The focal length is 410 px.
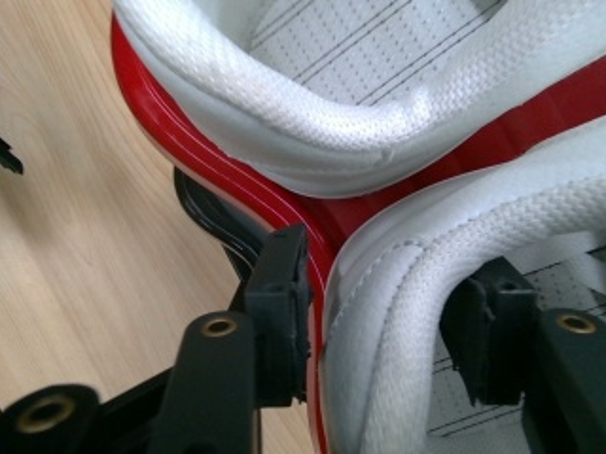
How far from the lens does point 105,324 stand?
0.432 metres

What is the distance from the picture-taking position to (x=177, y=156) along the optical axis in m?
0.162

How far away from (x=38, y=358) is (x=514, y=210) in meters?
0.470

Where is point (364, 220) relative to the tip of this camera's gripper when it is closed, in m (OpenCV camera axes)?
(0.006, -0.011, 0.048)

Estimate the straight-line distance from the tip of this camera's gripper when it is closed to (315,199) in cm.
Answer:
5.3

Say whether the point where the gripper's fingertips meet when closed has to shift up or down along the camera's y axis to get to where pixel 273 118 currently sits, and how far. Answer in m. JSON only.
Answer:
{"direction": "up", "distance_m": 0.036}

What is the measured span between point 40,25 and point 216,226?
31.1cm

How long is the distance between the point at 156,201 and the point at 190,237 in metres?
0.053

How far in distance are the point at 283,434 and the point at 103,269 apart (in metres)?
0.259

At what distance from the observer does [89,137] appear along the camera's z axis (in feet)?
1.486

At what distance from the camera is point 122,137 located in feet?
1.501

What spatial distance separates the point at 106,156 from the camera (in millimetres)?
453

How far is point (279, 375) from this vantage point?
0.271ft

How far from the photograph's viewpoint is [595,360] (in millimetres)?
59

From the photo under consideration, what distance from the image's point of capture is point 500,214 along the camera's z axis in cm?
8.2

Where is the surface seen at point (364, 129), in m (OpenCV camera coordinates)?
(0.017, -0.026, 0.110)

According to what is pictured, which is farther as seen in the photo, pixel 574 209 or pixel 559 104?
pixel 559 104

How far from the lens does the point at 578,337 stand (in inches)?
2.57

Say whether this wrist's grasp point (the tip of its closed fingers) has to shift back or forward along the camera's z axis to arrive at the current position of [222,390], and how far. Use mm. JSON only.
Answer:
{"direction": "back", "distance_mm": 54}

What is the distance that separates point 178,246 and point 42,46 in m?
0.256

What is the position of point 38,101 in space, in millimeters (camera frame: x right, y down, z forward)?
(-274, -131, 449)

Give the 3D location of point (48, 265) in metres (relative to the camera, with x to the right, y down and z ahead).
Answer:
(-0.254, 0.039, 0.430)

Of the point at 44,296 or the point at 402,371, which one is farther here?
the point at 44,296

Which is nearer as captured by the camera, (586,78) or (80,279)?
(586,78)

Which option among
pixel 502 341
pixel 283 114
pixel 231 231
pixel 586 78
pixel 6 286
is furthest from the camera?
pixel 6 286

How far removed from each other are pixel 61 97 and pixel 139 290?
220mm

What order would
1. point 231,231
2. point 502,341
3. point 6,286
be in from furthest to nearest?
1. point 6,286
2. point 231,231
3. point 502,341
